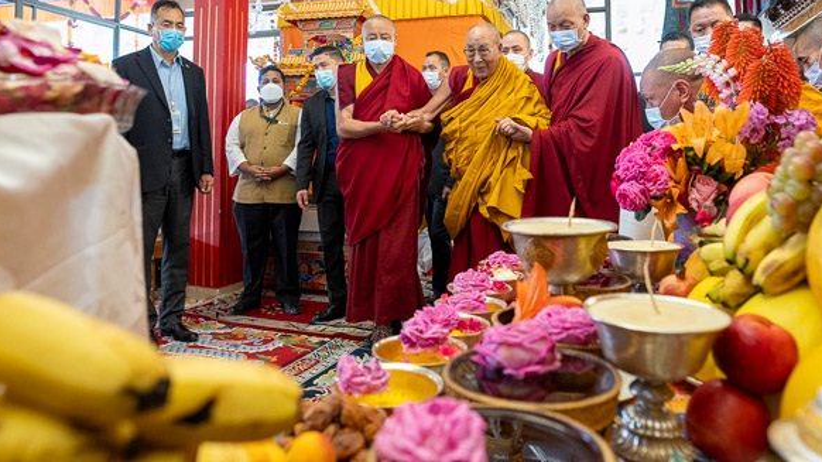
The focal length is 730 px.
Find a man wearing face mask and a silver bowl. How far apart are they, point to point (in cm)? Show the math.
Man wearing face mask: pixel (170, 156), depth ≈ 301.4 cm
Silver bowl: pixel (653, 336), depth ≈ 70.6 cm
Difference in the image plane ≈ 137.5 cm
Depth difference = 301.4 − 70.6 = 230.8 cm
Distance = √(difference in the image plane² + depth difference²) = √(137.5² + 230.8²) = 268.7 cm
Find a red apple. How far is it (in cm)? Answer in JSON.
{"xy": [756, 353], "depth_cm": 72.6}
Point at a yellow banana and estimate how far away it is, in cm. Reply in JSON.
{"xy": [61, 359], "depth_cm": 46.8}
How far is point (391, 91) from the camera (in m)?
3.049
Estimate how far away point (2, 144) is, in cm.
62.1
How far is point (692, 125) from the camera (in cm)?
146.3
